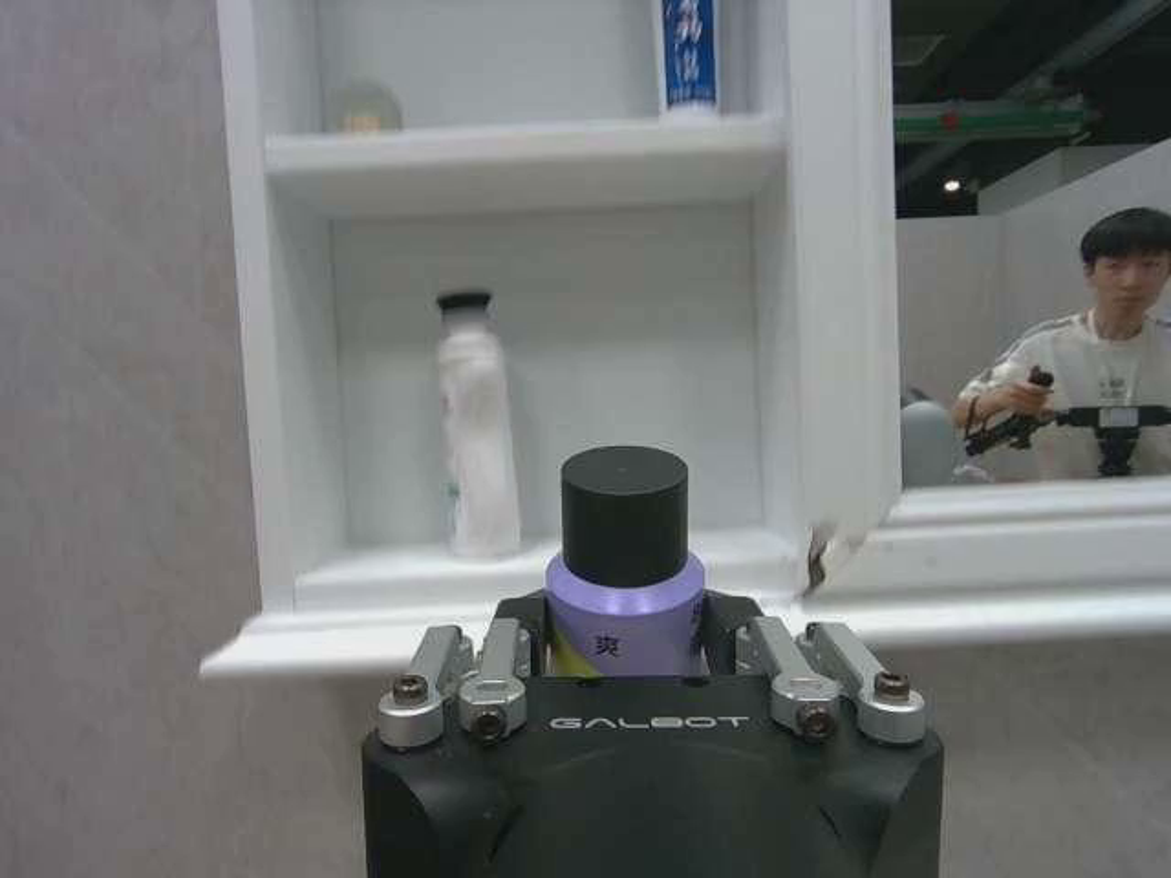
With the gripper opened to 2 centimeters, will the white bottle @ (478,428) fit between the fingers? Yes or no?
No.

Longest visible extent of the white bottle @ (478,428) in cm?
Somewhere around 14.5 centimeters.

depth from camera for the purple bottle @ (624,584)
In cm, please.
About 18.6 centimeters from the camera.

